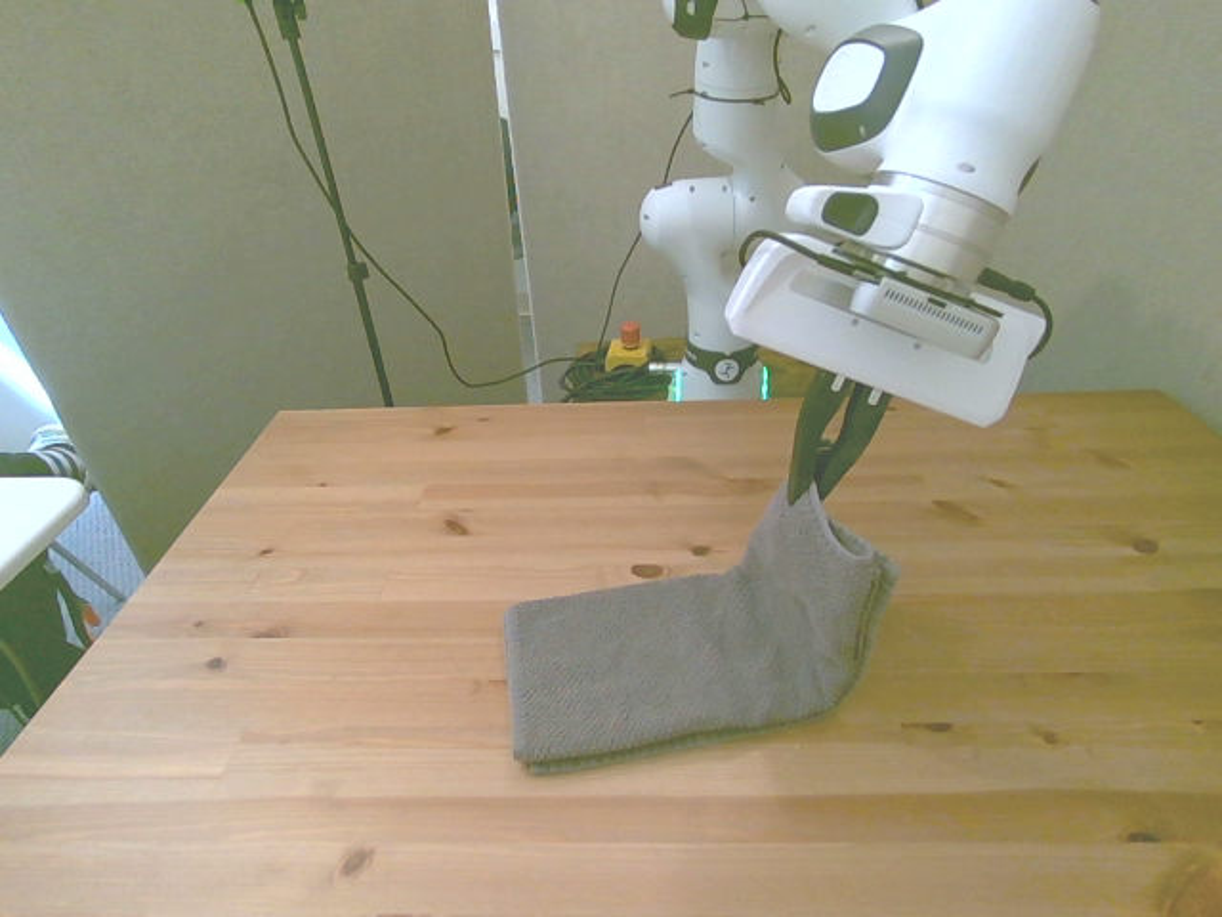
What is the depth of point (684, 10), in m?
0.782
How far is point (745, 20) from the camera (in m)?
0.791
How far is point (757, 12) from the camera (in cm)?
78.3
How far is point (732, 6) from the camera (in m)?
0.777
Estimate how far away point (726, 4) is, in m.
0.776
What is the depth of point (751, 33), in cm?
81.7
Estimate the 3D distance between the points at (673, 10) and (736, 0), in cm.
6.7
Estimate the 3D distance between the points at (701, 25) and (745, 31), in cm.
5.2
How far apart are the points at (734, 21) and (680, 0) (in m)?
0.063
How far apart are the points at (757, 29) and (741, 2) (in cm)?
4.2
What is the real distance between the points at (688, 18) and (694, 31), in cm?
2.1
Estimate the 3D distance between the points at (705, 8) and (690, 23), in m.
0.025
